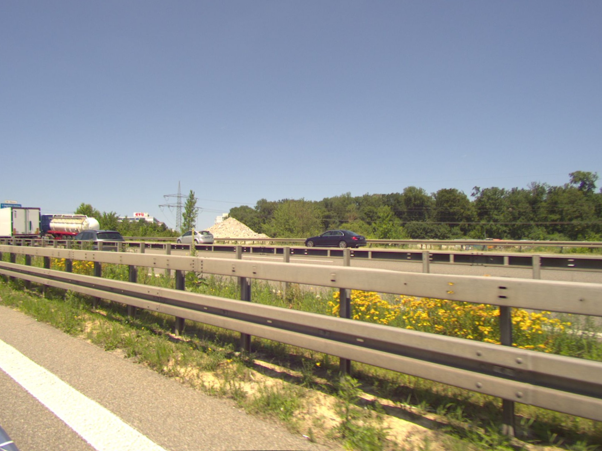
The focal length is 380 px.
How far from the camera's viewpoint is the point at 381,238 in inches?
1039

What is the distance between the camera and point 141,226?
63.8 meters

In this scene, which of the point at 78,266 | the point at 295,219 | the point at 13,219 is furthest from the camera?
the point at 295,219

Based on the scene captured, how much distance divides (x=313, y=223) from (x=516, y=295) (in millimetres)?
71508

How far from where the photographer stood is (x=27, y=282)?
10048 mm

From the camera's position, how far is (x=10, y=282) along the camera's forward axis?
963cm

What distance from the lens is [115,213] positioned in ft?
242

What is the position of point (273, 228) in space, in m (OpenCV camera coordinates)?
(-5.12, 0.53, 69.11)

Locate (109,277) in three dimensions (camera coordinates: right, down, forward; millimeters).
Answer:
(-5625, 1490, 10628)

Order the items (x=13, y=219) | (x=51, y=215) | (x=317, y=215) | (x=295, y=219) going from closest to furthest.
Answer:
(x=13, y=219) → (x=51, y=215) → (x=295, y=219) → (x=317, y=215)

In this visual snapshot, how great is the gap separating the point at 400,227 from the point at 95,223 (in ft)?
121

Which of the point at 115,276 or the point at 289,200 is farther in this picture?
the point at 289,200

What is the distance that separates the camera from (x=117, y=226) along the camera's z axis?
6966cm

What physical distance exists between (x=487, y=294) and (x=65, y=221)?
45201 millimetres

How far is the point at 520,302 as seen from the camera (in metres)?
2.56

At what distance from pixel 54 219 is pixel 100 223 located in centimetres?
1083

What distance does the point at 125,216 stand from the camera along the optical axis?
229 feet

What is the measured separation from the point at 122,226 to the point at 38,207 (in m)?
32.5

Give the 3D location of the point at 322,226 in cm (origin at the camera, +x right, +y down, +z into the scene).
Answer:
(409, 10, 7318)

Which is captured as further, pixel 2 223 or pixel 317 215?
pixel 317 215

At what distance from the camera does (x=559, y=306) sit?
2.41 meters

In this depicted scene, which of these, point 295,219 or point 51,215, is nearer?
point 51,215

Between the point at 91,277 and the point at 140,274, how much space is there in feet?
7.37
